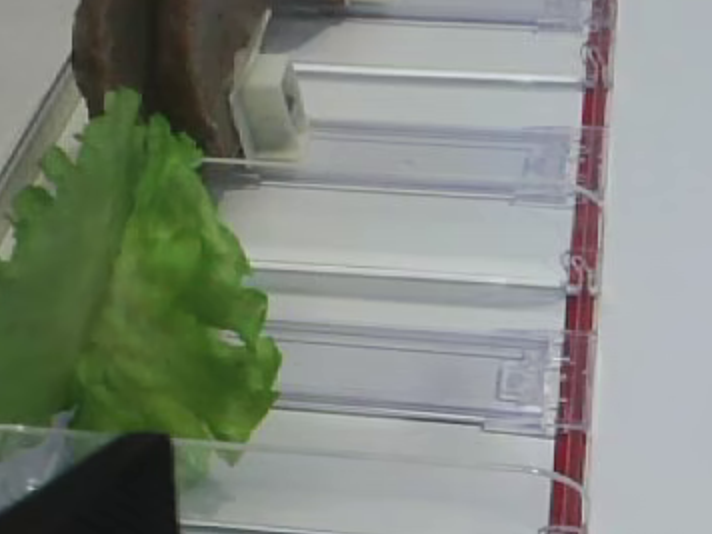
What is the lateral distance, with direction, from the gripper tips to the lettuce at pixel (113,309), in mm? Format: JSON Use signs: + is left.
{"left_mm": 112}

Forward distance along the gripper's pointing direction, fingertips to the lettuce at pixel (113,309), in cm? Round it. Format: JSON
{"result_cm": 16}

